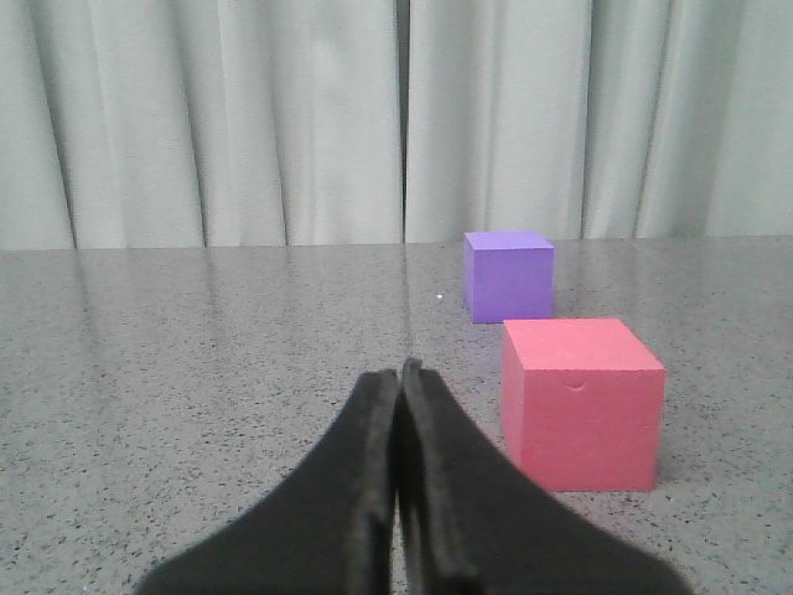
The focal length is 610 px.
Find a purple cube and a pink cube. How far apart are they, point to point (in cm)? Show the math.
Purple cube: pixel (508, 263), depth ≈ 46.2 cm
Pink cube: pixel (582, 393), depth ≈ 26.3 cm
Difference in the image plane ≈ 5.8 cm
Depth difference = 46.2 - 26.3 = 19.9 cm
Straight-line distance = sqrt(difference in the image plane^2 + depth difference^2) = sqrt(5.8^2 + 19.9^2) = 20.7 cm
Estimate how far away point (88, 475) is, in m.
0.301
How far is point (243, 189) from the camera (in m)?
0.708
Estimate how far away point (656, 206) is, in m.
0.718
